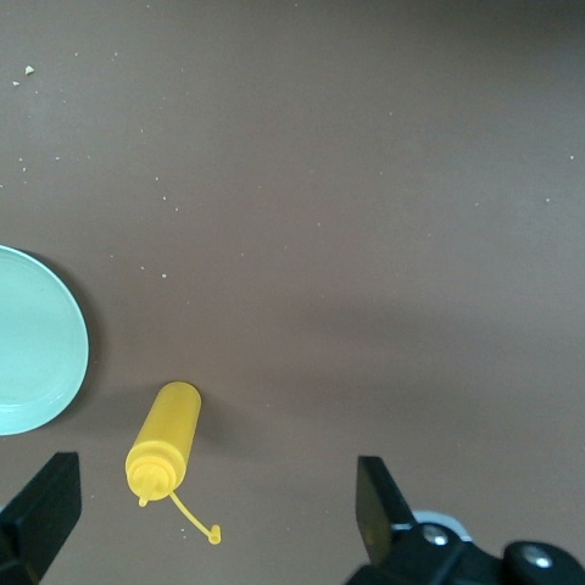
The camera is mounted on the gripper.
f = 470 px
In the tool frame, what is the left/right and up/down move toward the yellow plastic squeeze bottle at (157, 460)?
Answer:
0.061 m left, 0.088 m down.
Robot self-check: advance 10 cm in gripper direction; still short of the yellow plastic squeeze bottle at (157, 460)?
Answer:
Yes.
